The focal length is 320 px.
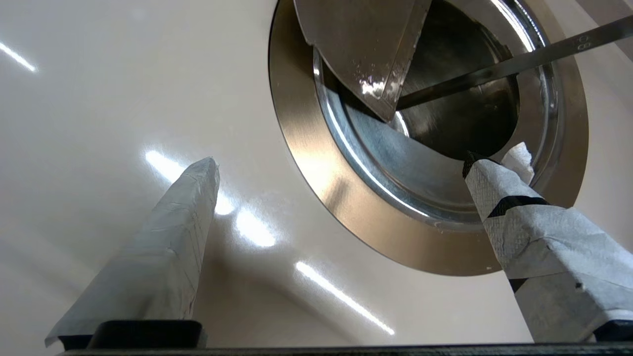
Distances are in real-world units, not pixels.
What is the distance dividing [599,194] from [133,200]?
39.8 centimetres

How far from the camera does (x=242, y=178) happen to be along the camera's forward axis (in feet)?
0.676

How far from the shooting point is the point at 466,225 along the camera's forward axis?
0.247m

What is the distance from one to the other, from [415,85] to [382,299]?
170 millimetres

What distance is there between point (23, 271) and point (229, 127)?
0.437 feet

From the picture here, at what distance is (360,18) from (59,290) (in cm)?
25.9

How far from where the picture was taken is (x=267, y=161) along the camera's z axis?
21.4 cm

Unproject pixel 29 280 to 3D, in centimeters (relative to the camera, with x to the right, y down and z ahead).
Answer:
(-15.0, 5.3, 16.3)

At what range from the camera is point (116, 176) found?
0.184m

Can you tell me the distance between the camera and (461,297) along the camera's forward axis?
239 millimetres

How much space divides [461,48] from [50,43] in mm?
301

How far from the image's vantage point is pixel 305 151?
0.731 feet

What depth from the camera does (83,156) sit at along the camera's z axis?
0.593 ft

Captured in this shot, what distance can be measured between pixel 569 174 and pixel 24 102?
0.408 metres

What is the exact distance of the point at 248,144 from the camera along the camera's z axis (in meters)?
0.212

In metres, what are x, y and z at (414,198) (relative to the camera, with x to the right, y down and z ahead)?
(0.072, 0.014, 0.239)

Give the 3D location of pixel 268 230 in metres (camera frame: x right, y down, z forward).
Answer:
(-0.032, 0.033, 0.205)

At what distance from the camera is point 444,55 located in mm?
275
